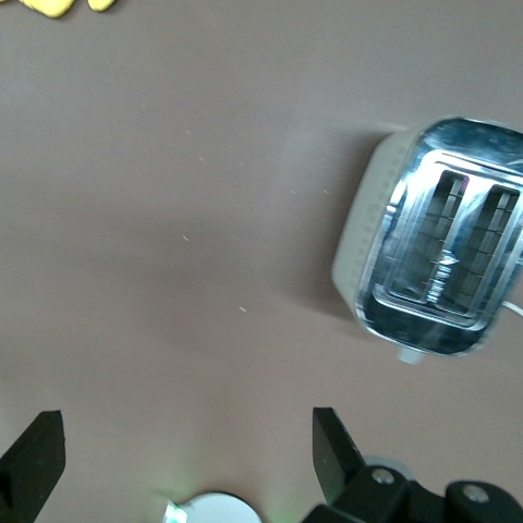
Input: Left/right offset of the toaster at (449, 211) with respect to the end effector, in centimetres? Positive means left.
Output: -25.9
Input: need the TCP aimed at the toaster at (449, 211), camera frame up or down?
Output: up
